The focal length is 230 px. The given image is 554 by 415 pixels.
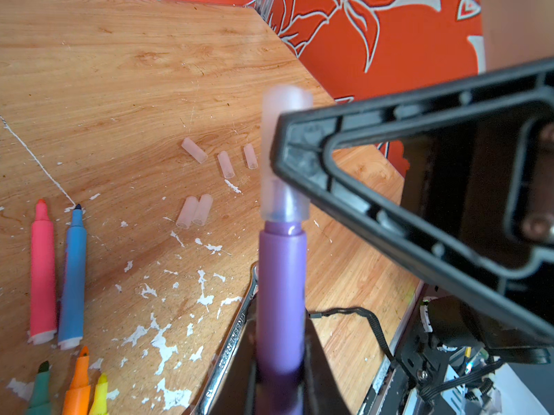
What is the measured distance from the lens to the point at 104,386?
0.620 ft

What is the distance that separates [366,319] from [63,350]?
32.8 centimetres

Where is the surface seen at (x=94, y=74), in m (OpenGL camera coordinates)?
(-0.259, 0.176, -0.322)

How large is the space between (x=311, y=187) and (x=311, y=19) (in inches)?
28.41

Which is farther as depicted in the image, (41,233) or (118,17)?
(118,17)

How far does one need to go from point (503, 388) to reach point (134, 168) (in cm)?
61.6

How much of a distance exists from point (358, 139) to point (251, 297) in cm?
24.5

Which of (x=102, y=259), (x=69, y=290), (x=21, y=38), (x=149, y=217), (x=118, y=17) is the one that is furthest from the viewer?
(x=118, y=17)

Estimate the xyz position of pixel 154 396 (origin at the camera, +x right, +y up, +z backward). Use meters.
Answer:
(-0.106, -0.152, -0.206)

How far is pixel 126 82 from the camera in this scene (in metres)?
0.339

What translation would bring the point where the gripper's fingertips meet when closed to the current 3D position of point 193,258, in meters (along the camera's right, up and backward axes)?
(-0.094, -0.006, -0.173)

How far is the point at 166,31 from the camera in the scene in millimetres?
428

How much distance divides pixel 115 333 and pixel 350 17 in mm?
704

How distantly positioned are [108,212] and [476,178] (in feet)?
1.001

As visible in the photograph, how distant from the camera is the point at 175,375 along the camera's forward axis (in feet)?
0.715

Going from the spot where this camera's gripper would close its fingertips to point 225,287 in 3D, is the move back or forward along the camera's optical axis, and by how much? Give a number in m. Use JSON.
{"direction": "forward", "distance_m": 0.174}

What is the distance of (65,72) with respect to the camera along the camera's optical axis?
0.304 m

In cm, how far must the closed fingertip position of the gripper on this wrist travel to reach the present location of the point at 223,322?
18.0

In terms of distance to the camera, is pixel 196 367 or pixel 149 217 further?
pixel 149 217

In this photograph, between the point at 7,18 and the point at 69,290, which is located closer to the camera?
the point at 69,290

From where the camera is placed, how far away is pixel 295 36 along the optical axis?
0.654 meters

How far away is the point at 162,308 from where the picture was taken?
0.774ft

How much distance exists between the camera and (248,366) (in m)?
0.074

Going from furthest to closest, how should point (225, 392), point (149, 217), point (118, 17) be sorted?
1. point (118, 17)
2. point (149, 217)
3. point (225, 392)

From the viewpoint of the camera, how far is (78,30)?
1.128 feet

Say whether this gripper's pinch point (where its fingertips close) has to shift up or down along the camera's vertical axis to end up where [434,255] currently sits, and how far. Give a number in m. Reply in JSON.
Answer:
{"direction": "up", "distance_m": 0.037}

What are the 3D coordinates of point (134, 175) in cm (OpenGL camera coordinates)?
(-17.4, 3.8, -28.3)
